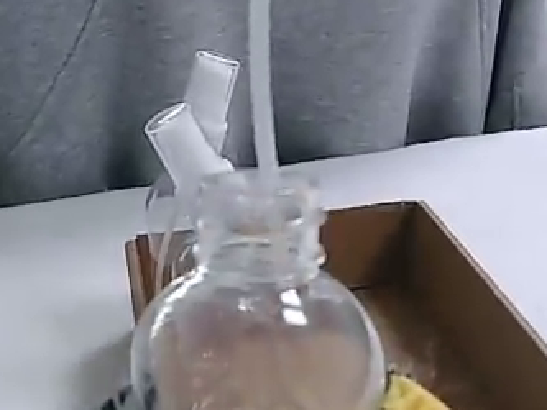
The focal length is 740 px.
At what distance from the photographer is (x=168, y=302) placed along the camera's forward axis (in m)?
0.12

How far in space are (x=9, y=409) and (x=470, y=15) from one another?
38.6 cm

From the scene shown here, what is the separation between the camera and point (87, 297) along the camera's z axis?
1.278 feet

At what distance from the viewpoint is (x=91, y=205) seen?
18.54 inches

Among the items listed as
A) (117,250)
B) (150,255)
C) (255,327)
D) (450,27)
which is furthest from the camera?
(450,27)

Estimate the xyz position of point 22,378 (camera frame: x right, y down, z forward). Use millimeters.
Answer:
(-118, 81, 339)

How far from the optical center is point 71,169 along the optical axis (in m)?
0.47

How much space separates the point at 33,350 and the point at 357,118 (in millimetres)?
271

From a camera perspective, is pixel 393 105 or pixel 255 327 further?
pixel 393 105

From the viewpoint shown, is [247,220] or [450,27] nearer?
[247,220]

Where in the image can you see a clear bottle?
[258,338]

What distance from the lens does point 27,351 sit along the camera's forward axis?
35.4cm

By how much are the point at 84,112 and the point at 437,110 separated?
0.836ft

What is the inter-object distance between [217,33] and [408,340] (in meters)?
0.22

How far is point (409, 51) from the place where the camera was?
0.51m

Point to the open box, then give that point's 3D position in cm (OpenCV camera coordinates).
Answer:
(501, 355), at (9.5, 6.3, 31.1)

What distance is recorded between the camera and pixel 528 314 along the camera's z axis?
0.37 m

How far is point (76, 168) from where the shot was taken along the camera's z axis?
0.47 m

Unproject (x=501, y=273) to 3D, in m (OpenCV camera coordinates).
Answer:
(0.122, 0.037, 0.402)
